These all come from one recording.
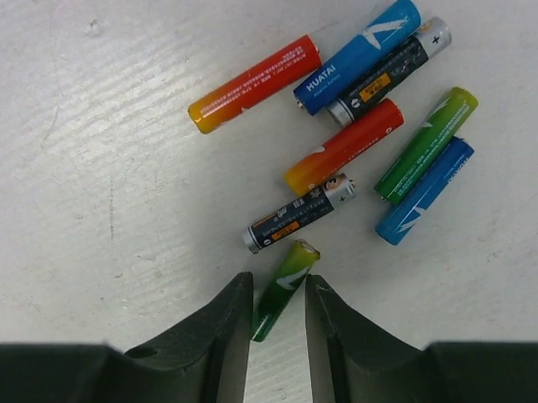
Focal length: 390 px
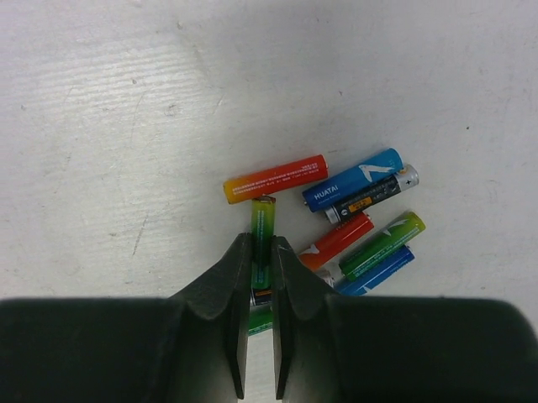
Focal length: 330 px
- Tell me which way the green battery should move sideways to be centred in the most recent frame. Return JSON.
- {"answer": "left"}
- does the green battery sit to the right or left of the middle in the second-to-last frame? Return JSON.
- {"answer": "right"}
